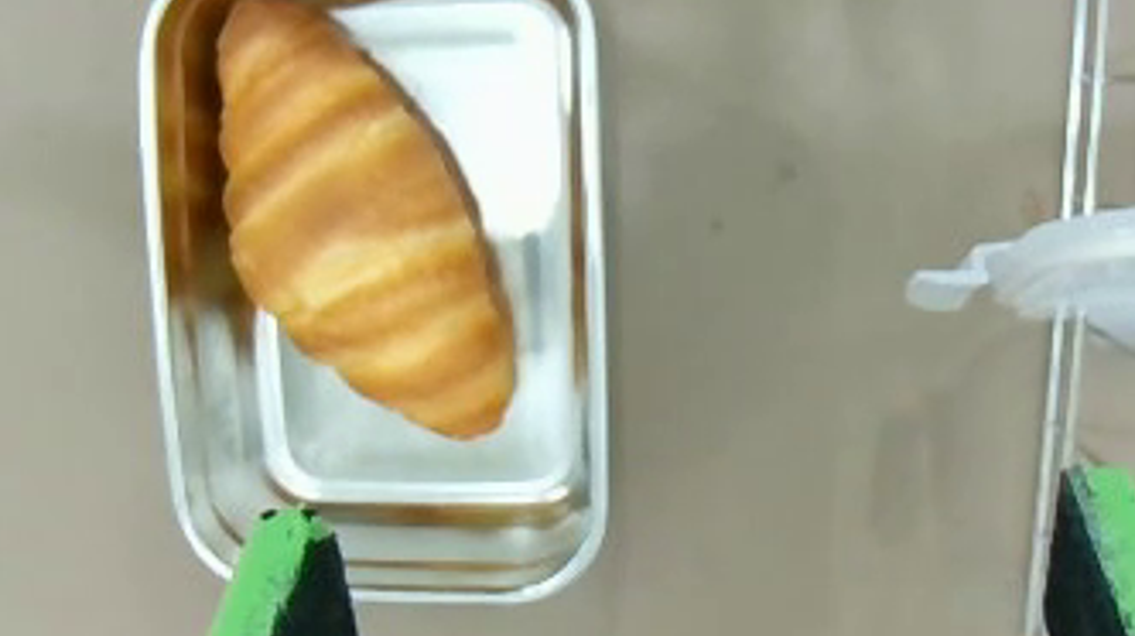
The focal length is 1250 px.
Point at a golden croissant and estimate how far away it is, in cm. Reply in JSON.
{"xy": [353, 220], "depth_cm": 33.5}
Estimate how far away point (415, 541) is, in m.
0.383
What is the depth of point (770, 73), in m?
0.376
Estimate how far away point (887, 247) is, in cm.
38.3
